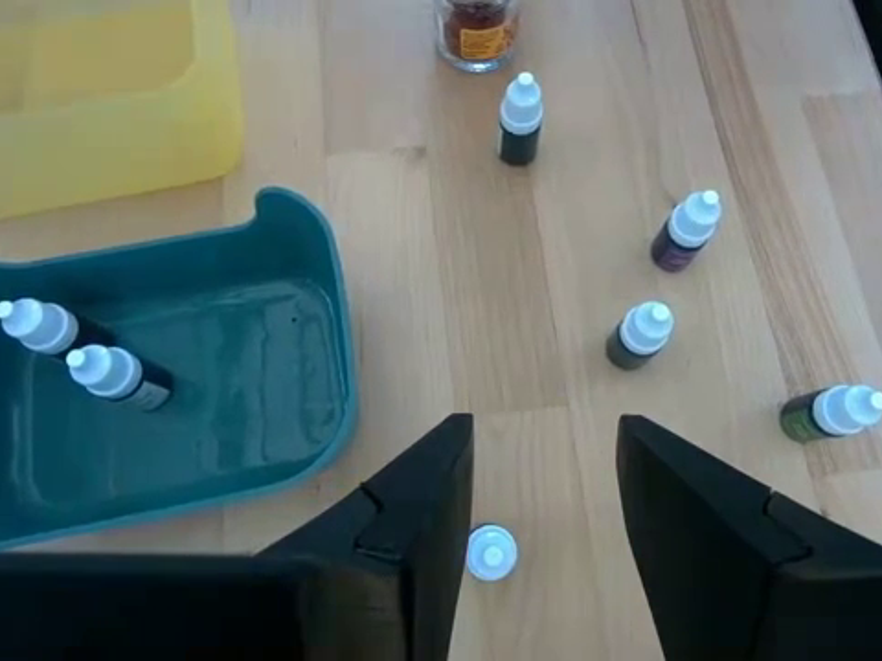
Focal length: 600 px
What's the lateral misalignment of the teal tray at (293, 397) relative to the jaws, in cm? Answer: Close to 9.1 cm to the left.
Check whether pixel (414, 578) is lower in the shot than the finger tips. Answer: Yes.
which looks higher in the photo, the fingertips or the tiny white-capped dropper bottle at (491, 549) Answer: The fingertips are higher in the photo.
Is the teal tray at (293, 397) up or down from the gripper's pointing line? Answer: Move the gripper down.
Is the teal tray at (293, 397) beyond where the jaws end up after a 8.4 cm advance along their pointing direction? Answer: Yes
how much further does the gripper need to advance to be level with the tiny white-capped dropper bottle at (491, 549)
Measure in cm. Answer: 6.1 cm forward.
